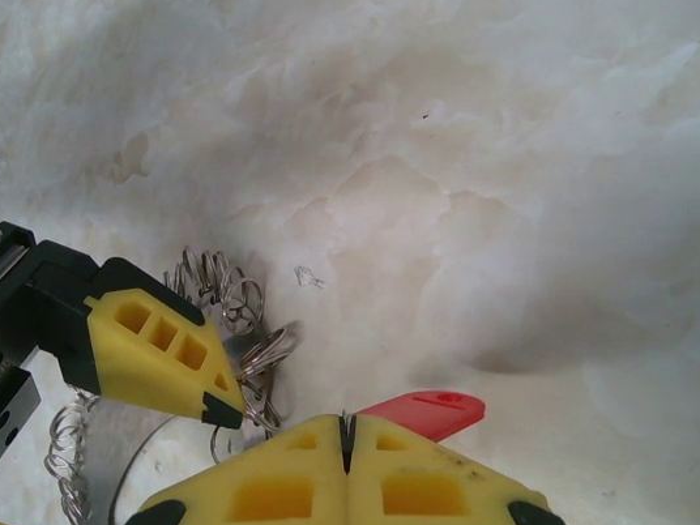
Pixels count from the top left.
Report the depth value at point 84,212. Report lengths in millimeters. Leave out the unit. 322
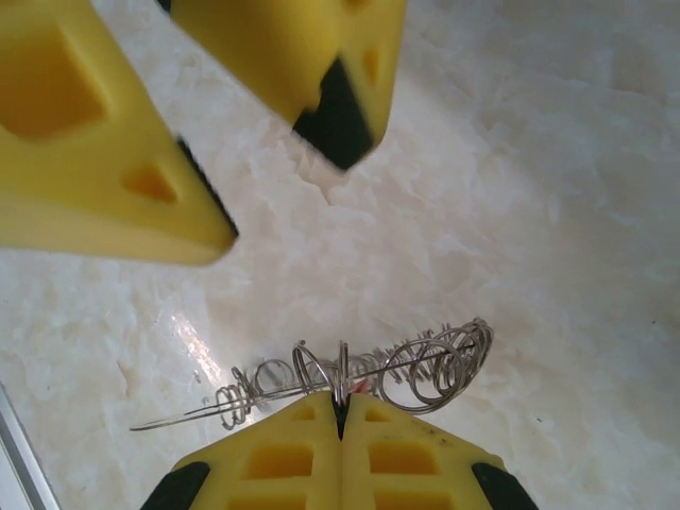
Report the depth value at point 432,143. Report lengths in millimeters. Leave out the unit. 268
